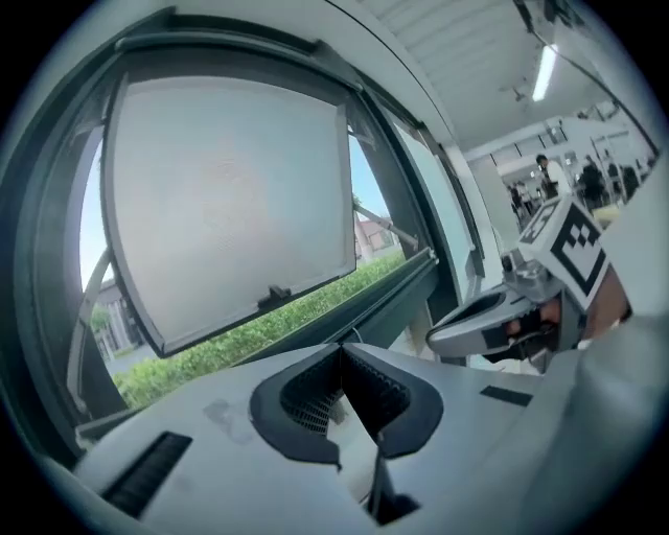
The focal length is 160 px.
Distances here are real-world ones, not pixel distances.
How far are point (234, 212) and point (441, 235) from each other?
2.083ft

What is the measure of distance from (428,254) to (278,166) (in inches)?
21.55

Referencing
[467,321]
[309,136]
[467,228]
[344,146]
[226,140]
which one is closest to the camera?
[467,321]

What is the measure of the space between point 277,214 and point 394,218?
408 mm

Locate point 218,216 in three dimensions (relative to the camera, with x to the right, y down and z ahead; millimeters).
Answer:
(-324, -133, 359)

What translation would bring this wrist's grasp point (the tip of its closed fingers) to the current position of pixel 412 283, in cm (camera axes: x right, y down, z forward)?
(15.7, -1.3, 22.6)

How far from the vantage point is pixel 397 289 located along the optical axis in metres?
0.297

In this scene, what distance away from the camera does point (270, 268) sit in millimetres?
487

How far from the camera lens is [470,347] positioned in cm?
10.5

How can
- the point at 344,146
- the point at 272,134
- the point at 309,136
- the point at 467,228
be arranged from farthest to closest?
the point at 467,228
the point at 344,146
the point at 309,136
the point at 272,134

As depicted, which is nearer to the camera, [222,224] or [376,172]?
[222,224]

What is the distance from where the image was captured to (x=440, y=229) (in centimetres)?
46.5

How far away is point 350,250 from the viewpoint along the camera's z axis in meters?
0.707

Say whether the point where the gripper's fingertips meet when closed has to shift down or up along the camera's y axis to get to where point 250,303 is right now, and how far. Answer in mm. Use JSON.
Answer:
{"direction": "down", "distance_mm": 64}

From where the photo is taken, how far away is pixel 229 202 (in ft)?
1.220

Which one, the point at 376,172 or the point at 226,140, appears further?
the point at 376,172

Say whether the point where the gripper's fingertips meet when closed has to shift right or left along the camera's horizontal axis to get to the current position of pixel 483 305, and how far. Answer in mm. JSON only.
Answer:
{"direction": "right", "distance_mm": 153}

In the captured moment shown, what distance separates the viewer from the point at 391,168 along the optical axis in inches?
19.08

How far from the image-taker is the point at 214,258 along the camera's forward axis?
0.368m

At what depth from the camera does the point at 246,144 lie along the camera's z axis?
36.1 centimetres

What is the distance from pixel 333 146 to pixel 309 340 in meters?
0.703

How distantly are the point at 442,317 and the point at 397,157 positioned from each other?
61.5 cm

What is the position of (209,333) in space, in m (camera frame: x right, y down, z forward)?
(-0.369, 0.195, 0.358)

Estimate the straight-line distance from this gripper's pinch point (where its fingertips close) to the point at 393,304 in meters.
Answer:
0.193

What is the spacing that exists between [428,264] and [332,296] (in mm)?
1291

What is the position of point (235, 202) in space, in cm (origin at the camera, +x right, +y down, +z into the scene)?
(-29.1, -18.0, 38.3)

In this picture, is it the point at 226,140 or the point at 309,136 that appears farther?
the point at 309,136
